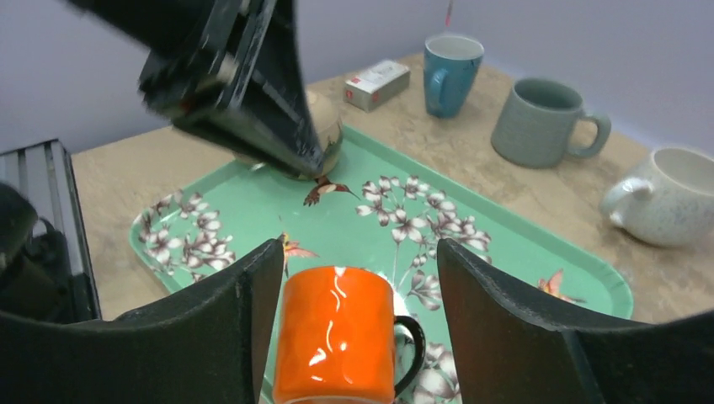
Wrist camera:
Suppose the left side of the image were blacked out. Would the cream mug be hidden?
no
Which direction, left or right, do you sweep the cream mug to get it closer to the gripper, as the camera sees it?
left
